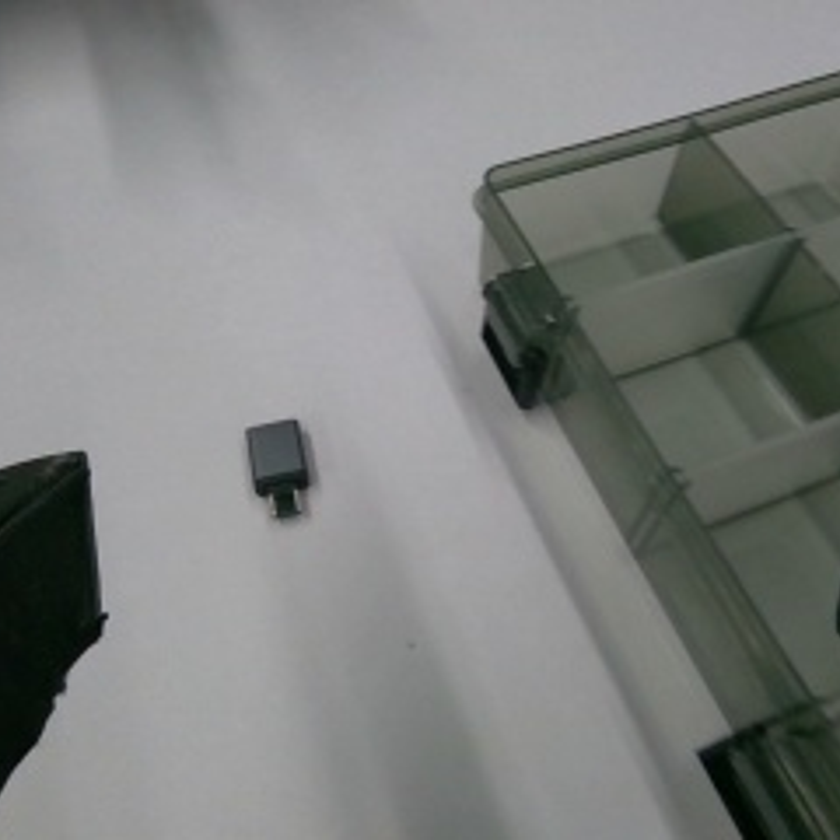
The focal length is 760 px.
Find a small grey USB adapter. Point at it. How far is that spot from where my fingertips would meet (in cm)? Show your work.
Where the fingertips would meet: pixel (451, 464), depth: about 11.2 cm
Small grey USB adapter: pixel (274, 439), depth: about 20.2 cm
Ahead = object depth - fingertip depth = 20.2 - 11.2 = 9.0 cm
Right of the fingertips: about -4.0 cm
Down from the fingertips: about -0.1 cm
Straight-line distance = sqrt(ahead^2 + right^2 + down^2) = sqrt(9.0^2 + (-4.0)^2 + (-0.1)^2) = 9.8 cm
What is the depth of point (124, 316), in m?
0.24
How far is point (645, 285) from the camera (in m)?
0.18
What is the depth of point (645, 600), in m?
0.18
